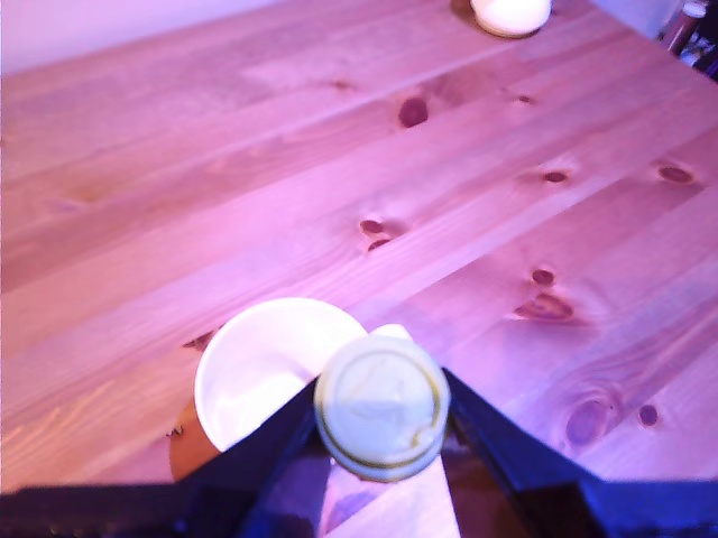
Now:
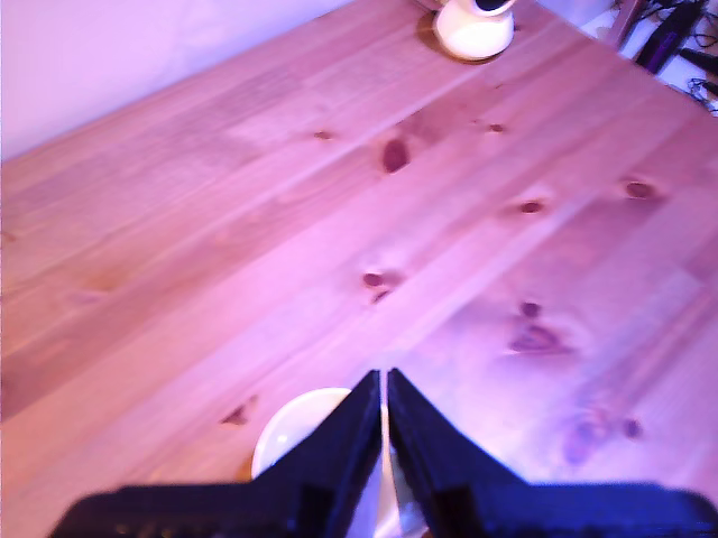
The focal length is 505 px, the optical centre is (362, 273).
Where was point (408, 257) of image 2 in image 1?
[414, 209]
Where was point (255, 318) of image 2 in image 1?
[239, 248]
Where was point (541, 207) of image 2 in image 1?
[565, 178]
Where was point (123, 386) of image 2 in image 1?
[84, 296]
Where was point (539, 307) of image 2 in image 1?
[553, 276]
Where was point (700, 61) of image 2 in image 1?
out of view
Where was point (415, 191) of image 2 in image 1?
[431, 147]
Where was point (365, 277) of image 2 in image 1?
[364, 223]
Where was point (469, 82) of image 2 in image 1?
[500, 55]
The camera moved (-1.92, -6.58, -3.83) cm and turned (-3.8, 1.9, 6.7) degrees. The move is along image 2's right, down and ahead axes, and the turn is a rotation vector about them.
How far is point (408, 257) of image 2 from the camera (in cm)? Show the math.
Same point in image 1: (414, 209)
Lens distortion: small
Corrected for the turn = (414, 209) rotated by (3.8, -1.9, -6.7) degrees = (388, 170)
Disparity in y = 170 − 257 = -87 px
Pixels from centre = 170 − 273 = -103 px
Depth = (focal length × move down − pixels from centre × move ahead) / disparity = (505 × (-6.58) − (-103) × (-3.83)) / (-87) = (-3322.9 − 394.49) / (-87) = -3717.39 / (-87) = 42.7 cm
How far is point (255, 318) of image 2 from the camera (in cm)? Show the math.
Same point in image 1: (239, 248)
Lens distortion: small
Corrected for the turn = (239, 248) rotated by (3.8, -1.9, -6.7) degrees = (216, 230)
Disparity in y = 230 − 318 = -88 px
Pixels from centre = 230 − 273 = -43 px
Depth = (focal length × move down − pixels from centre × move ahead) / disparity = (505 × (-6.58) − (-43) × (-3.83)) / (-88) = (-3322.9 − 164.69) / (-88) = -3487.59 / (-88) = 39.6 cm
